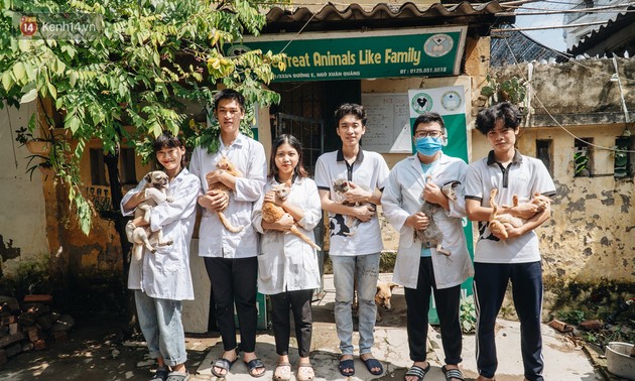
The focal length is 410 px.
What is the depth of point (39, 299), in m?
5.51
